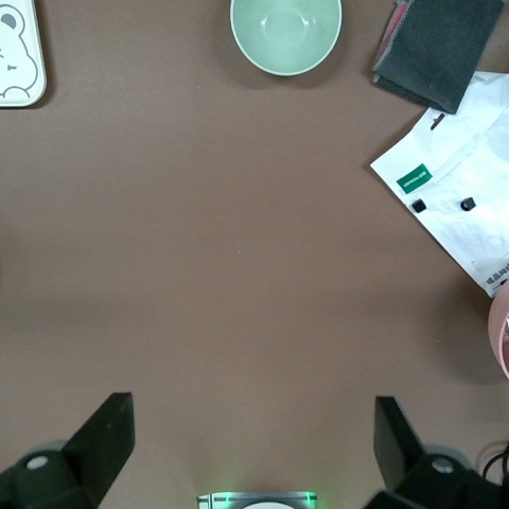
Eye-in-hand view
**What is the two-direction offset between the gripper axis and the green bowl at [285, 37]? Round it. Spell it out.**
right two centimetres and up twenty-eight centimetres

**In this picture, how far from the camera is the green bowl at [285, 37]? Round it. Spell it out.**
forty-eight centimetres

